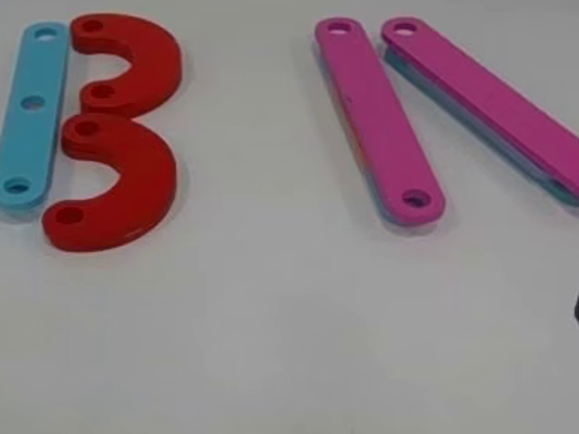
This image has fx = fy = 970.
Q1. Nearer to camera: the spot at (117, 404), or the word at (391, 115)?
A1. The spot at (117, 404)

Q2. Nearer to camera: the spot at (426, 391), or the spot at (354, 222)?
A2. The spot at (426, 391)

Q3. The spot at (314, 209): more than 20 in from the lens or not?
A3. No

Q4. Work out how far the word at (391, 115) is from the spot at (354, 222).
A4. 2.0 in

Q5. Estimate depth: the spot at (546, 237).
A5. 13.0 in

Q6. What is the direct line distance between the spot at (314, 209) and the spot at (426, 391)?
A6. 3.3 in

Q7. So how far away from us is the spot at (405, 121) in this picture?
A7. 14.2 in

